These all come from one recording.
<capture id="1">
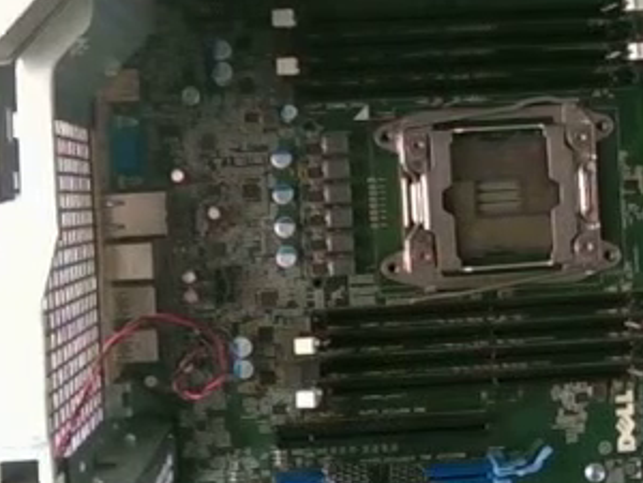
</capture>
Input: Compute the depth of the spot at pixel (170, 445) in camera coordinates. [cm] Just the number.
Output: 35.4
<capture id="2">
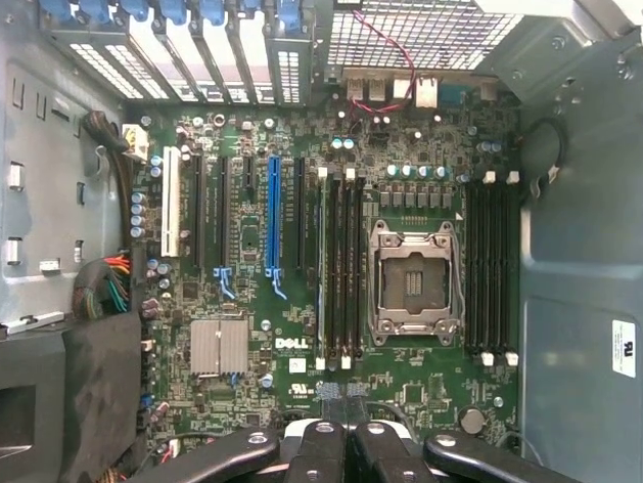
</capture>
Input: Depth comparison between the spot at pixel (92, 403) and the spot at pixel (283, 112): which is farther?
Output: spot at pixel (283, 112)
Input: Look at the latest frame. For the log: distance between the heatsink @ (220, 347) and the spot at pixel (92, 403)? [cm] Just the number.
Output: 10.4
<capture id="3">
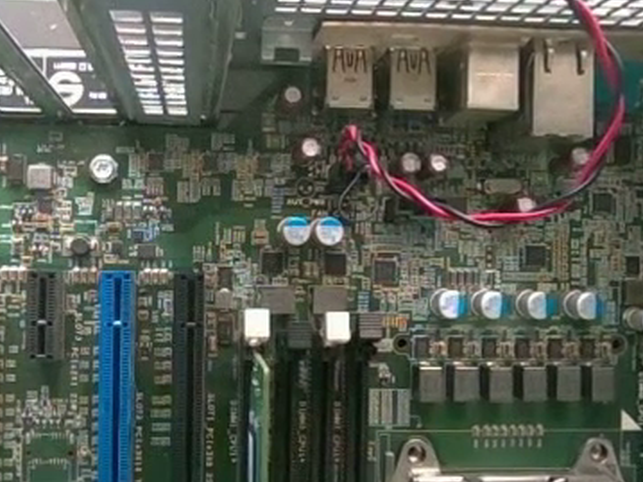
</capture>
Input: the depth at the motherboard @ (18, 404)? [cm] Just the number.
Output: 19.6
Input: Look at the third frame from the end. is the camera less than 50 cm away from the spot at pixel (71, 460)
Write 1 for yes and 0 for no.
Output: 1
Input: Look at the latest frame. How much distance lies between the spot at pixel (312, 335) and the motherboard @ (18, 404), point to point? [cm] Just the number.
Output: 8.8
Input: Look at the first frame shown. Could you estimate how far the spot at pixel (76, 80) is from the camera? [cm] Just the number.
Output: 27.1
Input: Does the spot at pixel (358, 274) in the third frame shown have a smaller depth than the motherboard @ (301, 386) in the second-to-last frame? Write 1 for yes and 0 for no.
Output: 1
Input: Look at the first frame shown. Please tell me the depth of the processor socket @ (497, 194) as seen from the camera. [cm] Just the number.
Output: 35.8
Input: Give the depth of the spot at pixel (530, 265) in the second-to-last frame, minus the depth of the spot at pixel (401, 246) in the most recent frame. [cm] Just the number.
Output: 11.6
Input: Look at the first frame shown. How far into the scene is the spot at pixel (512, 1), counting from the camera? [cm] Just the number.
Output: 35.5
